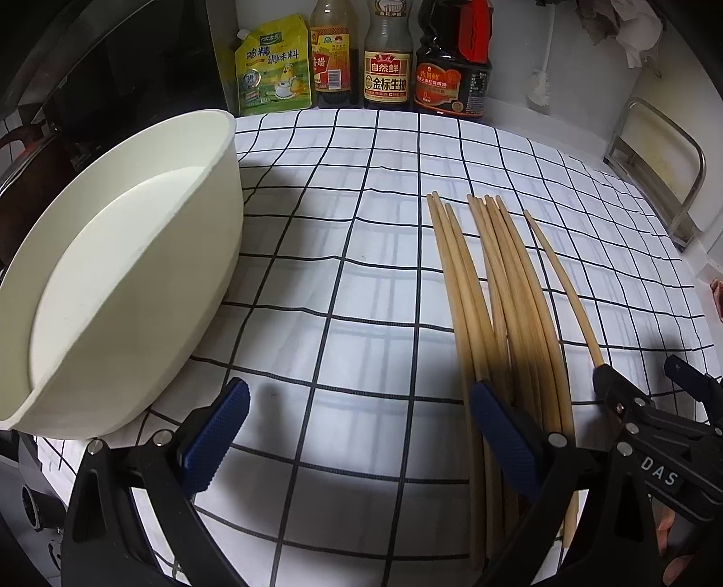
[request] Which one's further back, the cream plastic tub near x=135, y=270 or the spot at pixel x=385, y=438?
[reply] spot at pixel x=385, y=438
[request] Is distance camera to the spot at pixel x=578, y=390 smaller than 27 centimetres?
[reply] yes
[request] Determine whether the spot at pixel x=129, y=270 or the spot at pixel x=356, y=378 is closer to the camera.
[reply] spot at pixel x=129, y=270
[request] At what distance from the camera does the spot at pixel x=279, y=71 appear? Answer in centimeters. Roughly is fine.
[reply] 30
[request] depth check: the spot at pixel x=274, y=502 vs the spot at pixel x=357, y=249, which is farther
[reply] spot at pixel x=357, y=249
